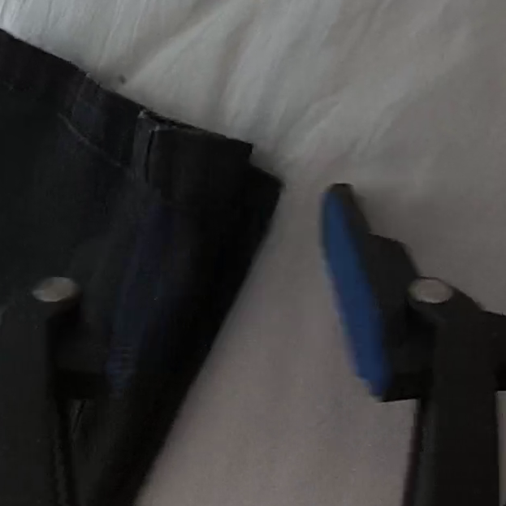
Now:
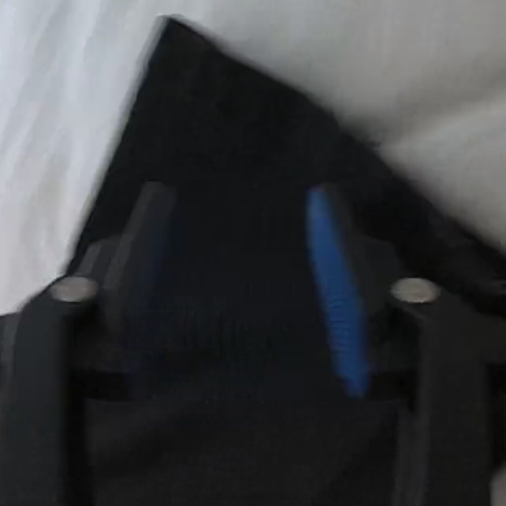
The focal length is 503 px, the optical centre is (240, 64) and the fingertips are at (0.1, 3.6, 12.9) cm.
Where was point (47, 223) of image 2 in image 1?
out of view
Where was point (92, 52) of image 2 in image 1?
out of view
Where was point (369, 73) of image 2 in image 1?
[111, 33]
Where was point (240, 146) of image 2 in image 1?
[37, 111]
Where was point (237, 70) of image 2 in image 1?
[30, 50]
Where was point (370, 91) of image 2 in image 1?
[112, 45]
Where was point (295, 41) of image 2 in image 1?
[68, 24]
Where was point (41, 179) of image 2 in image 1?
out of view
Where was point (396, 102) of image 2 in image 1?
[127, 49]
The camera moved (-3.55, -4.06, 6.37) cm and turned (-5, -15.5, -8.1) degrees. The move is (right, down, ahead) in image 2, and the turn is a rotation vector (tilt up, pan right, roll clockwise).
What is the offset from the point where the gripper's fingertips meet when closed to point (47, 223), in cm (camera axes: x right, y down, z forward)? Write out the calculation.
In image 1: out of view, so can't triangulate
Depth ≈ 30.4 cm
Right of the camera ≈ -12.8 cm
Down from the camera ≈ 10.6 cm
Offset = (right, down, depth) - fingertips = (-12.8, 10.6, 30.4) - (0.1, 3.6, 12.9) = (-12.9, 7.0, 17.5) cm
Between the fingers? no
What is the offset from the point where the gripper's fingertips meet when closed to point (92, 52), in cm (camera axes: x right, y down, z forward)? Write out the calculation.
In image 1: out of view, so can't triangulate
Depth ≈ 33.0 cm
Right of the camera ≈ -10.0 cm
Down from the camera ≈ -0.8 cm
Offset = (right, down, depth) - fingertips = (-10.0, -0.8, 33.0) - (0.1, 3.6, 12.9) = (-10.1, -4.4, 20.1) cm
Between the fingers? no
